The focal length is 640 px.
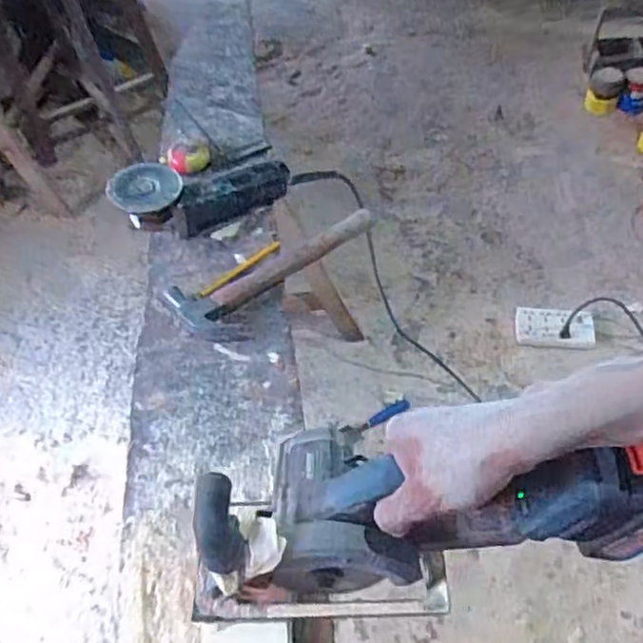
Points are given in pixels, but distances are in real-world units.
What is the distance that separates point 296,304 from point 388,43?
141.2cm

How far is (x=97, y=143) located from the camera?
2.178 m

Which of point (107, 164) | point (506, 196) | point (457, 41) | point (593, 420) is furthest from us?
point (457, 41)

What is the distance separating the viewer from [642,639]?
1.198 metres

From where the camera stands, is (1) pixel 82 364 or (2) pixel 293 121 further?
(2) pixel 293 121

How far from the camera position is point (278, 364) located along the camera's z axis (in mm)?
840

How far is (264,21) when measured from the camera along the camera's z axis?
2602 millimetres

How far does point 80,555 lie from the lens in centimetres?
138.4

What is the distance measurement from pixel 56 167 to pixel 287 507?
1.944 m

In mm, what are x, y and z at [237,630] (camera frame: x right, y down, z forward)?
(-74, 272, 564)

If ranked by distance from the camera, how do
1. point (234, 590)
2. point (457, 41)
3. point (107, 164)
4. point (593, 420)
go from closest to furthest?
point (593, 420)
point (234, 590)
point (107, 164)
point (457, 41)

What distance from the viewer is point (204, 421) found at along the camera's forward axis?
781mm

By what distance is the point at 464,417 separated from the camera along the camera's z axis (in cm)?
44.6

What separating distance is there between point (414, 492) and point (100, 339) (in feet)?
4.625

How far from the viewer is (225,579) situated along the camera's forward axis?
520 millimetres

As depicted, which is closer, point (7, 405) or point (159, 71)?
point (7, 405)

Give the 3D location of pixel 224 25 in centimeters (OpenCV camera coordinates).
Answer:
(-20.6, -63.2, 136.5)

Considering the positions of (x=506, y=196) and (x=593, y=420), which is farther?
(x=506, y=196)

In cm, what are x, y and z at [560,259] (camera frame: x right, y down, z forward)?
(67.7, -17.6, 181.0)

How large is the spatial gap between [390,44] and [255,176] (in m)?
1.730

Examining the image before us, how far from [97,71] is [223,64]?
1029 millimetres

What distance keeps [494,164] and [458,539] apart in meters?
1.716

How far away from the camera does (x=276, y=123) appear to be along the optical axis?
2.247m
